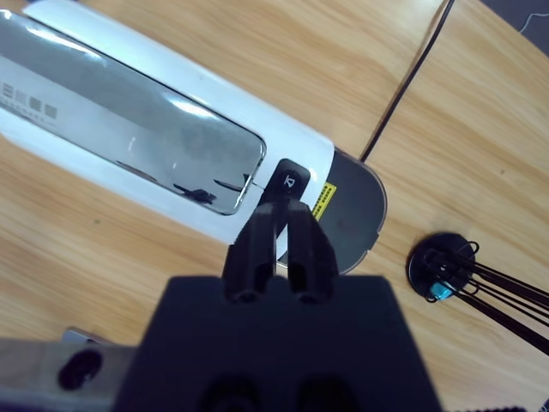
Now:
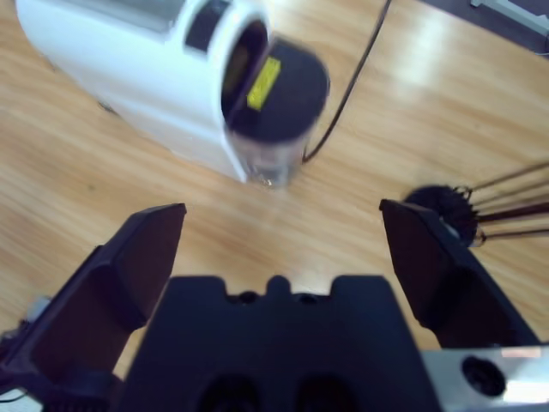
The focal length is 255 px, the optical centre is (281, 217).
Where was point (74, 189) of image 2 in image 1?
[75, 221]
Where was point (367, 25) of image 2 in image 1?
[416, 32]
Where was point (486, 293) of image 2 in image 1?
on the gripper
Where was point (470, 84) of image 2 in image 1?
[508, 122]
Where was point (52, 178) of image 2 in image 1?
[47, 207]
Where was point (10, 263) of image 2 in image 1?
[21, 295]
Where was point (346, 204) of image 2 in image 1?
hidden
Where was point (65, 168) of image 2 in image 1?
[60, 197]
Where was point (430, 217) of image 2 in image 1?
on the gripper
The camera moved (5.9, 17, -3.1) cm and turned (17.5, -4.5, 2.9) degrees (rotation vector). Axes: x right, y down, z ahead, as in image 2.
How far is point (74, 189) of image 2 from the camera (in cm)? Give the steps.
Same point in image 1: (75, 221)
Lens distortion: small
Without the rotation = (75, 221) rotated by (-17.5, 4.5, -2.9) degrees = (98, 309)
Shift in y = 309 - 189 = 120 px
Pixels from centre = 309 - 217 = 92 px
Depth = (focal length * move down - pixels from centre * move ahead) / shift = (255 * 17 - 92 * (-3.1)) / 120 = (4335 - (-285.2)) / 120 = 4620.2 / 120 = 38.5 cm
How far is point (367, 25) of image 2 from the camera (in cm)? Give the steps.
Same point in image 1: (416, 32)
Lens distortion: small
Without the rotation = (416, 32) rotated by (-17.5, 4.5, -2.9) degrees = (413, 121)
Shift in y = 121 - 25 = 96 px
Pixels from centre = 121 - 217 = -96 px
Depth = (focal length * move down - pixels from centre * move ahead) / shift = (255 * 17 - (-96) * (-3.1)) / 96 = (4335 - 297.6) / 96 = 4037.4 / 96 = 42.1 cm
